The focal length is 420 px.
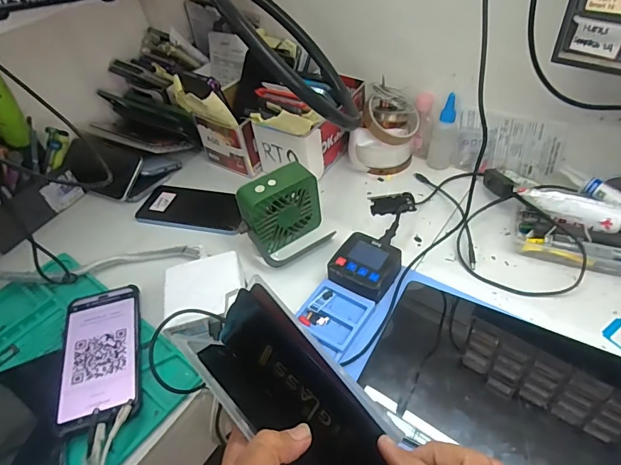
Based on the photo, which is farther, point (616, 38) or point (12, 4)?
point (12, 4)

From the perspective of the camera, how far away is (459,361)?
0.785 m

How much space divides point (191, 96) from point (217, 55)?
0.725ft

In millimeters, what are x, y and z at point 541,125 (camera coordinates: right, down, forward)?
(311, -143, 541)

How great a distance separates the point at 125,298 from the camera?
510 mm

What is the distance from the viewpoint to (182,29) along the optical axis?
31.34 inches

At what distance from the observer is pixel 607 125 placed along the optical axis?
1.612 ft

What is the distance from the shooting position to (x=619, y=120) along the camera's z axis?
0.480 m

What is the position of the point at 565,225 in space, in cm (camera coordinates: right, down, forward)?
(30.9, -0.9, 48.5)

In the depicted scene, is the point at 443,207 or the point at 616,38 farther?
the point at 443,207

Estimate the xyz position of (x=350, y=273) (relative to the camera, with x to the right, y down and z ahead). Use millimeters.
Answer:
(46, 46, 473)

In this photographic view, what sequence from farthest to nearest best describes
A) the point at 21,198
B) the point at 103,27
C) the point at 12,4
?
the point at 103,27, the point at 21,198, the point at 12,4

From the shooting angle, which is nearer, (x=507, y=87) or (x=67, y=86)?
(x=507, y=87)

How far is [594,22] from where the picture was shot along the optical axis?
1.135 feet

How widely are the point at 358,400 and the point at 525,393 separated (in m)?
0.606

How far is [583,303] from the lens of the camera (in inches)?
17.80

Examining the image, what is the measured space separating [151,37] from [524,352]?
32.27 inches

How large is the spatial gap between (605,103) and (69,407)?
0.668m

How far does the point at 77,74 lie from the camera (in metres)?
0.669

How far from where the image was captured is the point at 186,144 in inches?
27.40

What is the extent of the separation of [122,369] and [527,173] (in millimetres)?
578

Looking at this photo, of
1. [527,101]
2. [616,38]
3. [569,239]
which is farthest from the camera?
[527,101]

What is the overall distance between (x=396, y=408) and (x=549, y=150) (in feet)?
1.641
